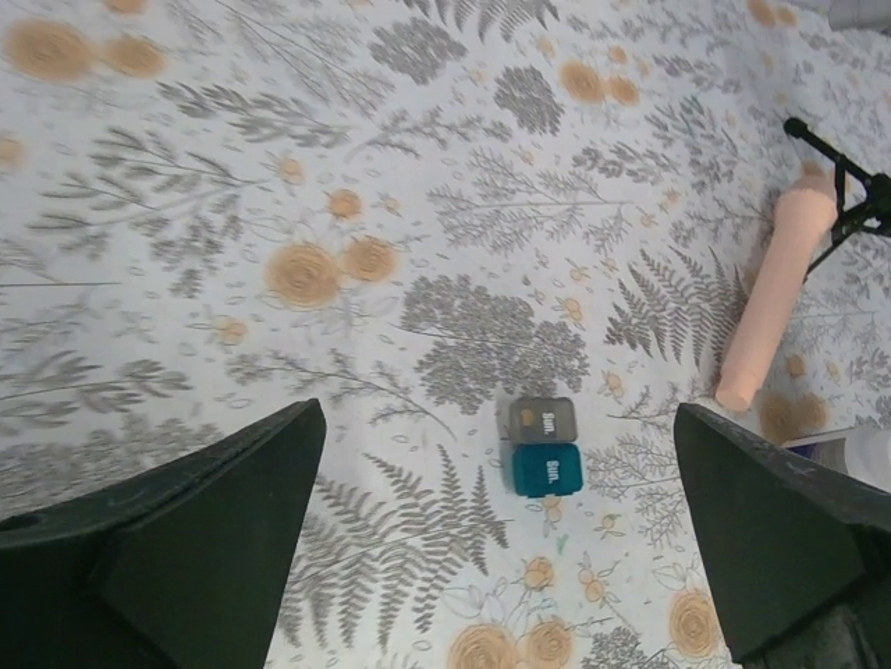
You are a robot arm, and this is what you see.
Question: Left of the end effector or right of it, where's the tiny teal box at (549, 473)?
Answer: That's right.

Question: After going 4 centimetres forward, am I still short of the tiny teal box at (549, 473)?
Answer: Yes

